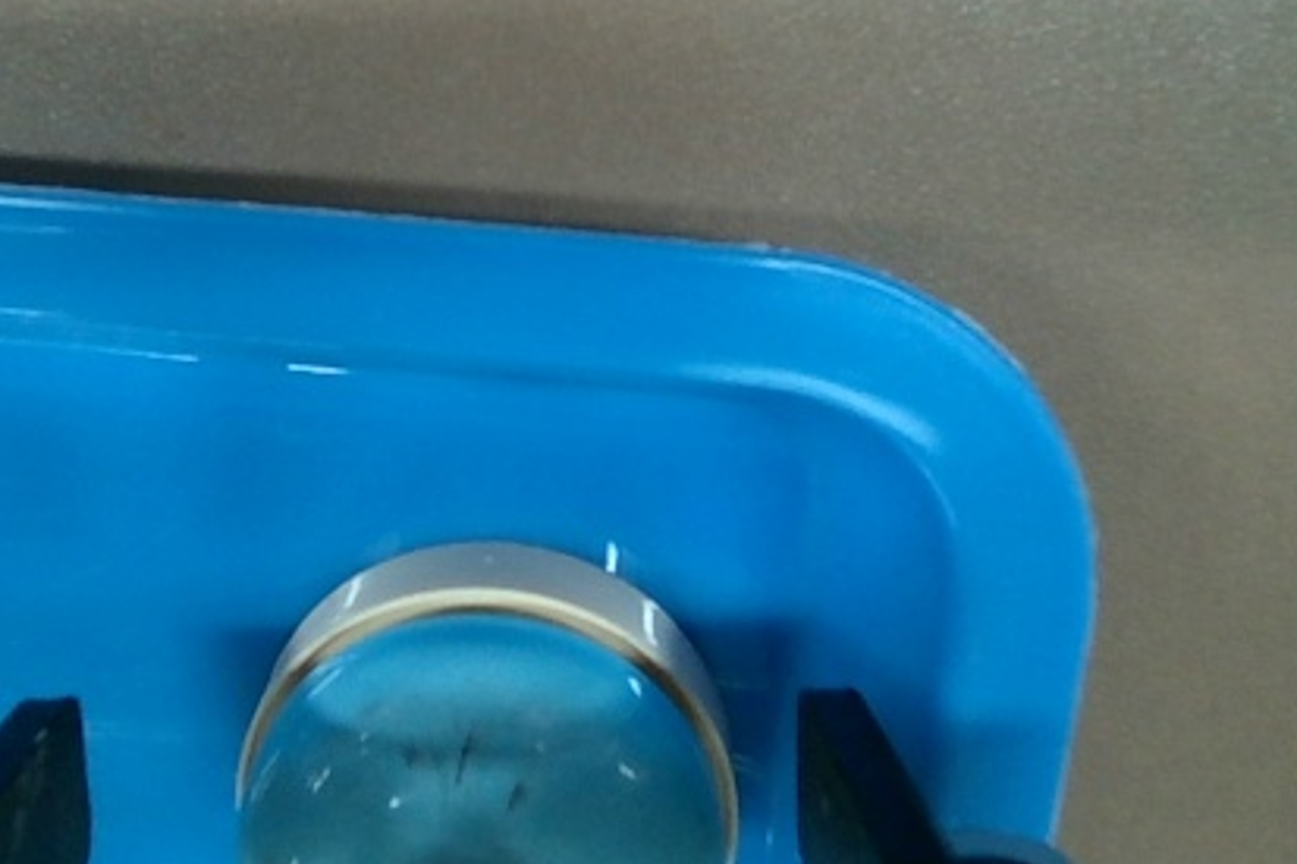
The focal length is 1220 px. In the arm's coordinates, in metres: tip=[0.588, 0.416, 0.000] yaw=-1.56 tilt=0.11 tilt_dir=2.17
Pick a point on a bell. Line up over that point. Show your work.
Bell: at (482, 787)
Spot straight below the gripper: (442, 714)
Error right in the picture ≈ 0.009 m
Error up in the picture ≈ 0.011 m (measured parallel to the ground, though from here the point appears below the landing spot)
Picture right, in the arm's axes = (cos(yaw), sin(yaw)) = (cos(-1.56), sin(-1.56)) = (0.011, -1.000)
Picture up, in the arm's axes = (-sin(yaw), cos(yaw)) = (1.000, 0.011)
Move = error right × picture right + error up × picture up = 0.009 × (0.011, -1.000) + 0.011 × (1.000, 0.011) = (0.011, -0.009) m
New position = tip + move = (0.588, 0.416) + (0.011, -0.009) = (0.599, 0.407) m
Distance to move = √(0.011² + (-0.009)²) = 0.014 m
Lined up to begin with (within 0.02 m)? 0.014 < 0.02, so yes
